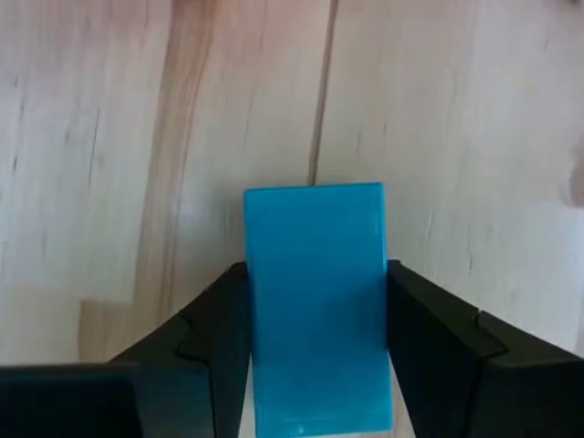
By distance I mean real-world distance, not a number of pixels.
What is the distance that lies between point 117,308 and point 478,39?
0.416 ft

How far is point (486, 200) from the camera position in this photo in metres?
0.12

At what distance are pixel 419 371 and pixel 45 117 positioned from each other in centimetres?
11.0

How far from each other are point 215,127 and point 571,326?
0.12 meters

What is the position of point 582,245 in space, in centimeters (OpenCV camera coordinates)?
(8.6, 0.8, 11.8)

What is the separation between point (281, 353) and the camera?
0.09 meters

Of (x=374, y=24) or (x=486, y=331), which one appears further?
(x=374, y=24)

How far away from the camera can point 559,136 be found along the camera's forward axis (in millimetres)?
117

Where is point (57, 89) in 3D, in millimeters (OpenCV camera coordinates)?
(-63, -35, 104)

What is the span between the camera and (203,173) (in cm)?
10.8

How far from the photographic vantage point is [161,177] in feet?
0.35

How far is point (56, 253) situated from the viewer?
10.4 centimetres

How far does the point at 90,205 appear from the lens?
0.345 ft

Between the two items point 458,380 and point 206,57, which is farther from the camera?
point 206,57

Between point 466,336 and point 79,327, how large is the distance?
0.10m

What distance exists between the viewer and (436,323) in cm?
7.2

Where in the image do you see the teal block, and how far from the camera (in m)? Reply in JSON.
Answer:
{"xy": [314, 305], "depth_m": 0.091}

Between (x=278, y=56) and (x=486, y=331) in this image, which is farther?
(x=278, y=56)
